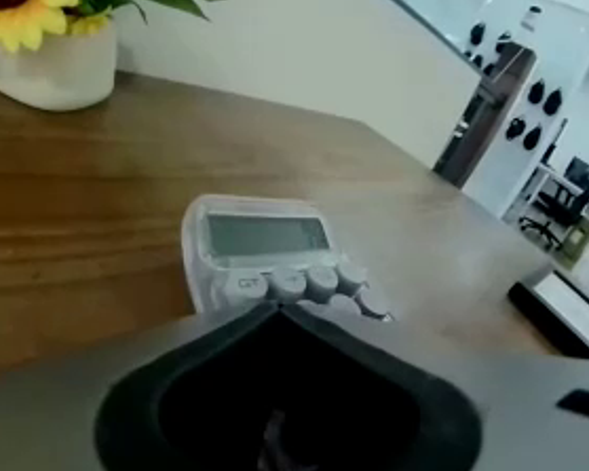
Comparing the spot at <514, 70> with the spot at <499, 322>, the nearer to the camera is the spot at <499, 322>.
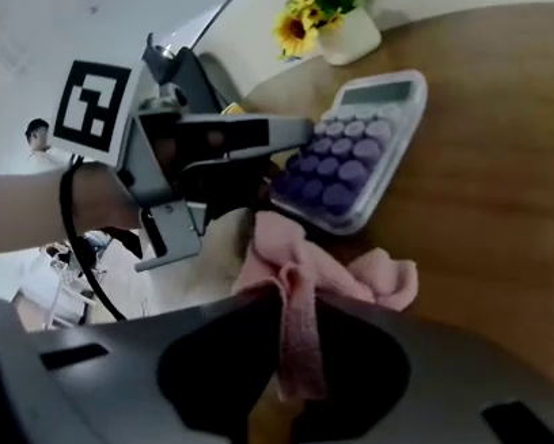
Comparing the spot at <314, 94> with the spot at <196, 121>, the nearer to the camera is the spot at <196, 121>.
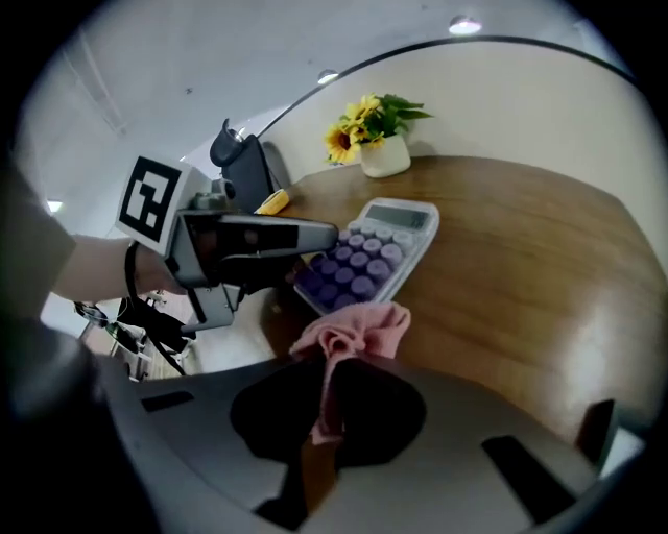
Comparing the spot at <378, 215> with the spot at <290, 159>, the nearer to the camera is the spot at <378, 215>.
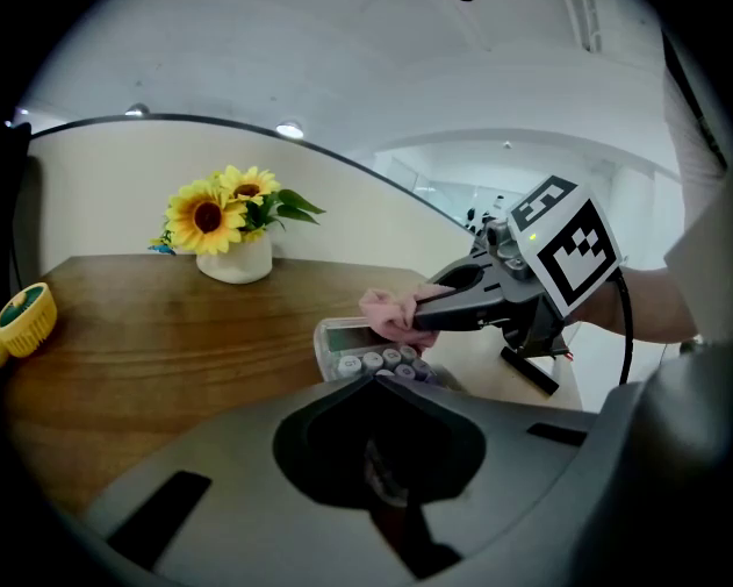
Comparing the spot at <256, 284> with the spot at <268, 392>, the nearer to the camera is the spot at <268, 392>.
